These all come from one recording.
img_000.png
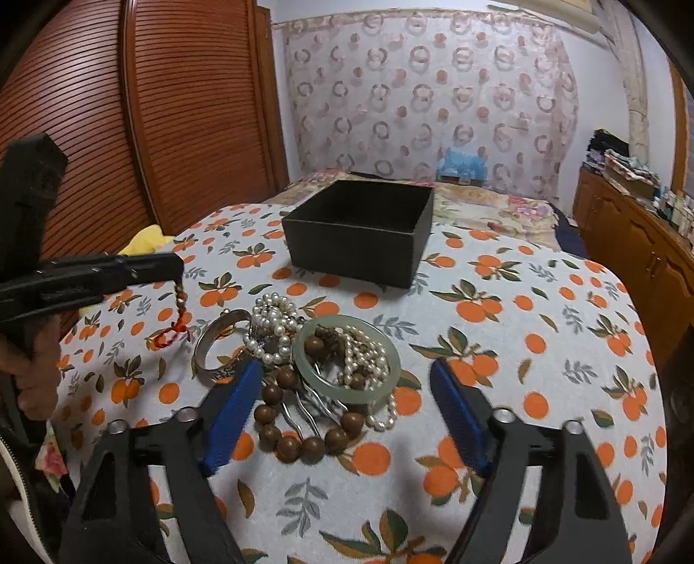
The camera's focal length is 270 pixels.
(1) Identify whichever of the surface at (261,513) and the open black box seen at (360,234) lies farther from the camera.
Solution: The open black box seen at (360,234)
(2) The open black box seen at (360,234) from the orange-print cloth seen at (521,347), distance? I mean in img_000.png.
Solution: About 161 mm
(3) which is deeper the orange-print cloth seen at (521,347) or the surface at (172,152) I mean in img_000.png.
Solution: The surface at (172,152)
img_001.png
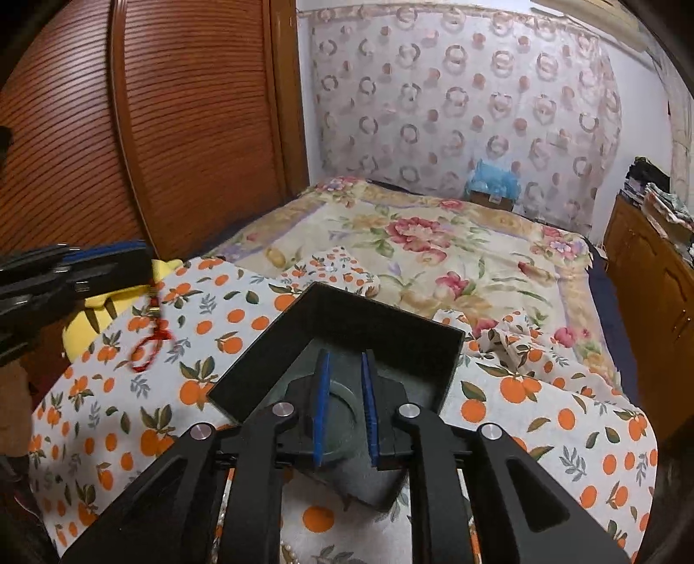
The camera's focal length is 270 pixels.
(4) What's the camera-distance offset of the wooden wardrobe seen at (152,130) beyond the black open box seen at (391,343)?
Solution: About 355 mm
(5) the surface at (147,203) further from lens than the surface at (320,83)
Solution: No
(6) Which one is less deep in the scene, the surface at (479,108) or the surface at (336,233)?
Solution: The surface at (336,233)
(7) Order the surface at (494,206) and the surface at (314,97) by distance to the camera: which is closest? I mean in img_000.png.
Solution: The surface at (494,206)
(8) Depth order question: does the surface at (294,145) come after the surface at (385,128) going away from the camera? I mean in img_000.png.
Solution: Yes
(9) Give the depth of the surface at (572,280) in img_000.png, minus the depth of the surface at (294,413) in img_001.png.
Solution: 146 mm
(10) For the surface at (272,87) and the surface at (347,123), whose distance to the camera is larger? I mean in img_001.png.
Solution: The surface at (347,123)
